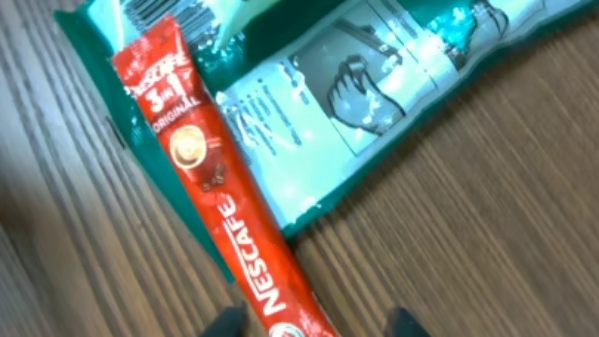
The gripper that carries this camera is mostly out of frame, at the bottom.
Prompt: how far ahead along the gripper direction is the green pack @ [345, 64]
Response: 10.9cm.

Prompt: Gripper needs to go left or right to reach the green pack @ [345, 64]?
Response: Right.

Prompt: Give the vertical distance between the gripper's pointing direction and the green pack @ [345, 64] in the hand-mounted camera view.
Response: Up 2.6cm.

